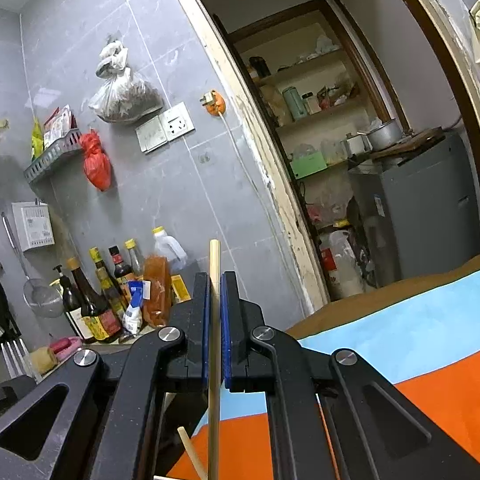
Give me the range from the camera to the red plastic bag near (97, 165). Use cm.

75.3 cm

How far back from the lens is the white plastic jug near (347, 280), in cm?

147.7 cm

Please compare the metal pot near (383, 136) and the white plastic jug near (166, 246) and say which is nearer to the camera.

the white plastic jug

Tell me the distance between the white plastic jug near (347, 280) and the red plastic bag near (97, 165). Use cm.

149.4 cm

